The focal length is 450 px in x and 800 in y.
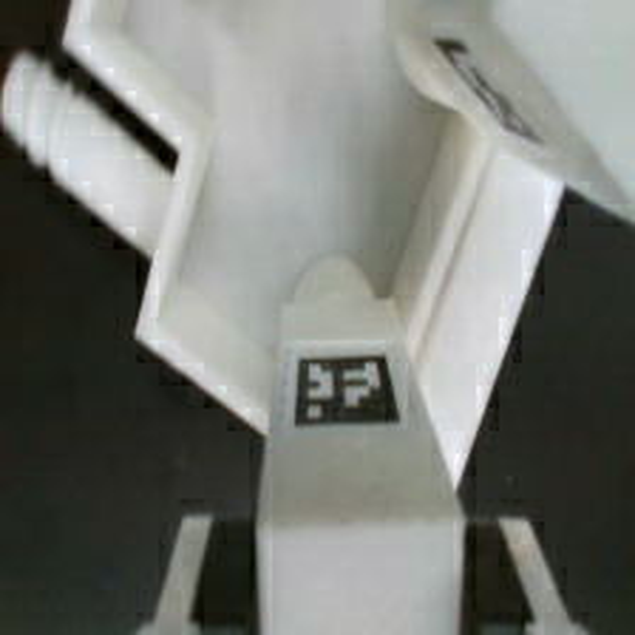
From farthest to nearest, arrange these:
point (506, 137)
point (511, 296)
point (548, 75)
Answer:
point (511, 296) > point (506, 137) > point (548, 75)

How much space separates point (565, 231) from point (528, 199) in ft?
0.137

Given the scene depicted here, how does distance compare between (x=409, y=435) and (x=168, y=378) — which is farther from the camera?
(x=168, y=378)

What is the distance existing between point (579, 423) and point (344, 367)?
0.392ft

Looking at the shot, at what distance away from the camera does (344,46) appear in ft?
0.456

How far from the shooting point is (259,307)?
15.0cm

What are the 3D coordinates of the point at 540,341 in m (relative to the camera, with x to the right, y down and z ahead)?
(0.078, 0.006, 0.161)

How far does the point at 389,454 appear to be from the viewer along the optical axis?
7.3 cm

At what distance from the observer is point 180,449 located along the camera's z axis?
15.8 centimetres

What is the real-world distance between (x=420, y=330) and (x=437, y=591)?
0.066m

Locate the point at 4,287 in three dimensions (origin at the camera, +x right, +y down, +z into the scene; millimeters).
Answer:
(-103, -4, 145)

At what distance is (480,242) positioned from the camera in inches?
4.93

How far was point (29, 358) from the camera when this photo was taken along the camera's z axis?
0.149 metres

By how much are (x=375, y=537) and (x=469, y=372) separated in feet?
0.243

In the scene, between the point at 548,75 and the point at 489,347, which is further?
the point at 489,347

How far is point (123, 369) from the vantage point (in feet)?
0.499

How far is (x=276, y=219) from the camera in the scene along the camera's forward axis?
146mm

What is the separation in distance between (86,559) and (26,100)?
0.093 m

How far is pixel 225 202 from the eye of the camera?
14.4 centimetres

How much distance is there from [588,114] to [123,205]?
0.368ft

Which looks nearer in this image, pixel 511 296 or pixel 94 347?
pixel 511 296

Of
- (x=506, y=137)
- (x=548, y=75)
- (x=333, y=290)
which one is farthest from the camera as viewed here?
(x=333, y=290)

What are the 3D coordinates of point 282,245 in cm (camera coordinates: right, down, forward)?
(-1.3, -1.2, 14.7)
